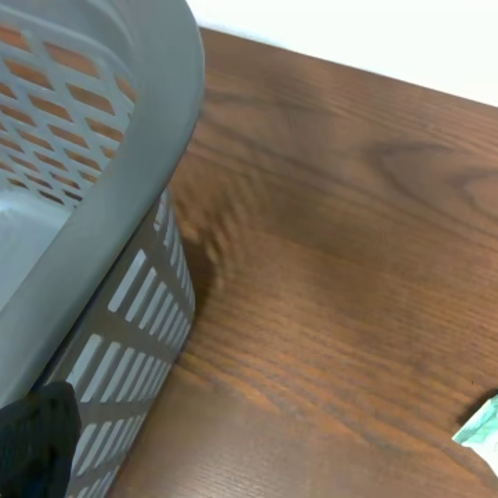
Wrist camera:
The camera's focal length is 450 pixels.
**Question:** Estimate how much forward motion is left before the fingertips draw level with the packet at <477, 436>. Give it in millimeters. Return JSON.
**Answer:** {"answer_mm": 182}

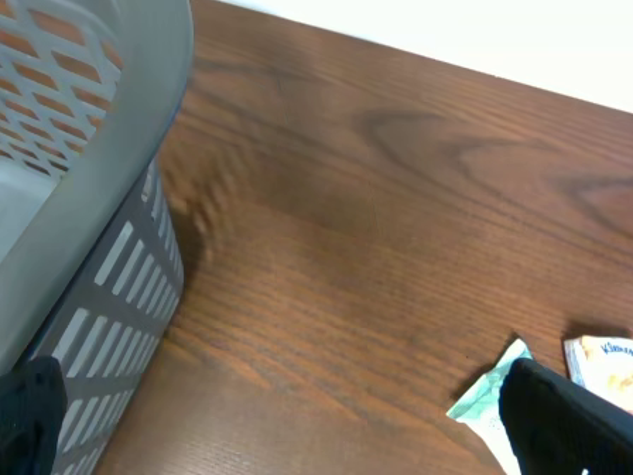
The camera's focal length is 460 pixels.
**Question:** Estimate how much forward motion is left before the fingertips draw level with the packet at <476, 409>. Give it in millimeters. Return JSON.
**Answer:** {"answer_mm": 183}

